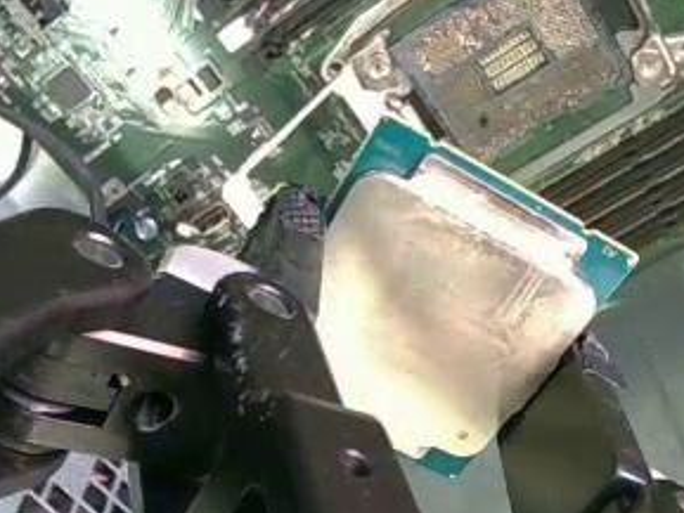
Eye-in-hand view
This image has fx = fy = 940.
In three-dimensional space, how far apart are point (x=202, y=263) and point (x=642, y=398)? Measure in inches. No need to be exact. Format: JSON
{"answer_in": 8}
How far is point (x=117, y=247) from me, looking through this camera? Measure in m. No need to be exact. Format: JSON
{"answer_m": 0.11}
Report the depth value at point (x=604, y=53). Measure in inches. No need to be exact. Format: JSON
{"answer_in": 12}
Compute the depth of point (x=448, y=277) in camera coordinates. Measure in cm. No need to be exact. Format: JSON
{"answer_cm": 14}
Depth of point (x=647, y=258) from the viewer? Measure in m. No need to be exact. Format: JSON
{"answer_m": 0.33}
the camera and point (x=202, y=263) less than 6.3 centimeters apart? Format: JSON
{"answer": false}
